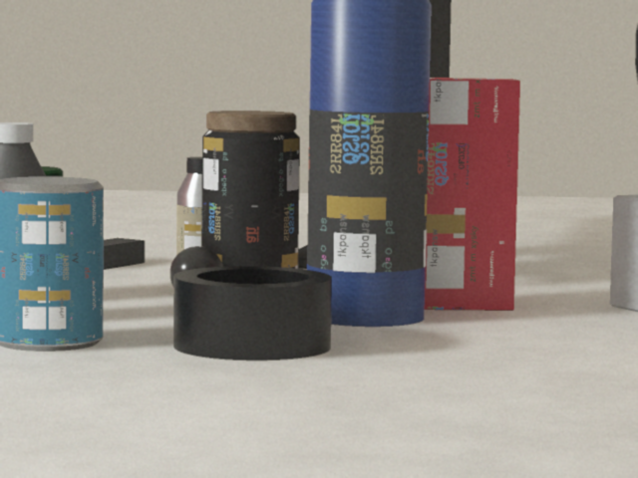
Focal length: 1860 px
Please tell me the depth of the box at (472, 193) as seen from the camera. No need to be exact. 142 cm
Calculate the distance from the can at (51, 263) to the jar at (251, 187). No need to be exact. 32 cm
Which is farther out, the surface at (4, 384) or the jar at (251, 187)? the jar at (251, 187)
